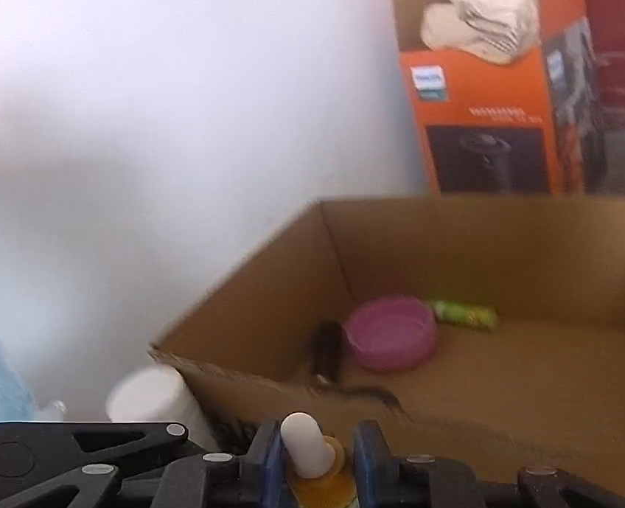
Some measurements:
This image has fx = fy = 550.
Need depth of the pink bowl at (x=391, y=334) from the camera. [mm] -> 428mm
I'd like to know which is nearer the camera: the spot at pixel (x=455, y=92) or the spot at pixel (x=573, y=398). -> the spot at pixel (x=573, y=398)
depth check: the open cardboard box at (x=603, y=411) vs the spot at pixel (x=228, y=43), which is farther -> the spot at pixel (x=228, y=43)
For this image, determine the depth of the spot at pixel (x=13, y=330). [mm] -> 794mm
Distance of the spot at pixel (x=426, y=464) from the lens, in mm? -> 91mm
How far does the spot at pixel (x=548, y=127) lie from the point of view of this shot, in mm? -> 1210mm
